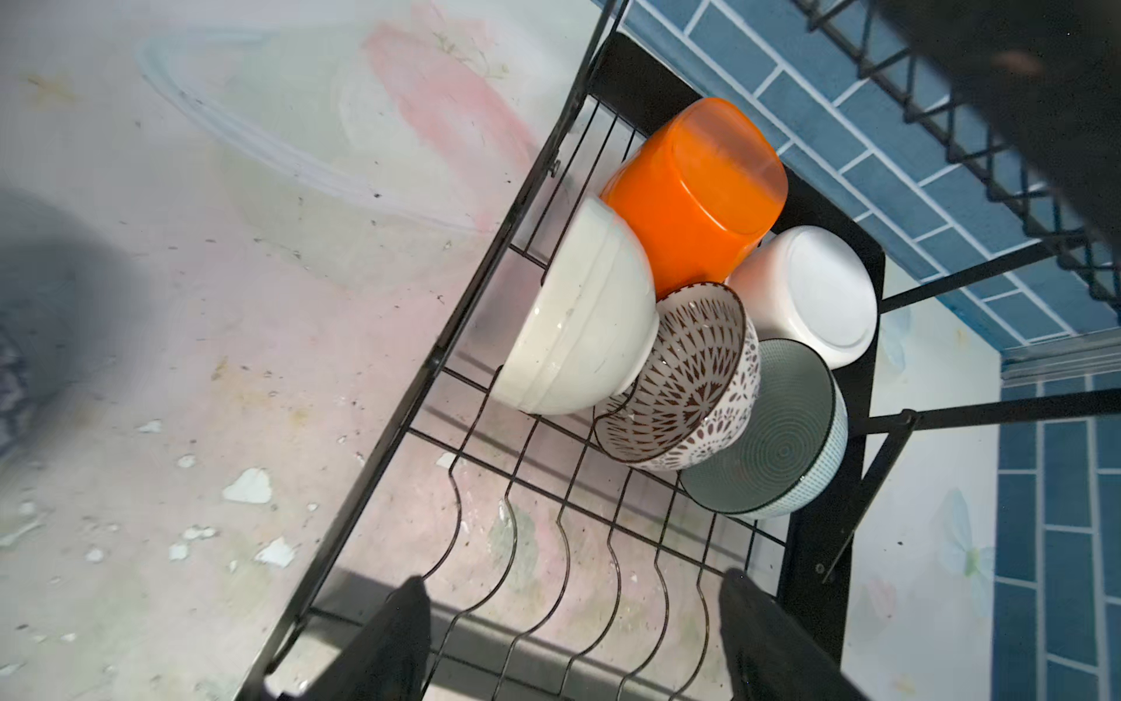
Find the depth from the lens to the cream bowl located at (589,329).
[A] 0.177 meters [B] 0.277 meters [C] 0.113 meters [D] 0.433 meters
[A]
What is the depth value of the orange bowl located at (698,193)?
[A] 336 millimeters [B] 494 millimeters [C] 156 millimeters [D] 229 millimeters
[D]
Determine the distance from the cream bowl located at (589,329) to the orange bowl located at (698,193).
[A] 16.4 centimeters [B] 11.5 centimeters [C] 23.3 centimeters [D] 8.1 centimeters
[B]
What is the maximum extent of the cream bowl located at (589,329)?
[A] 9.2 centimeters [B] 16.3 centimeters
[A]
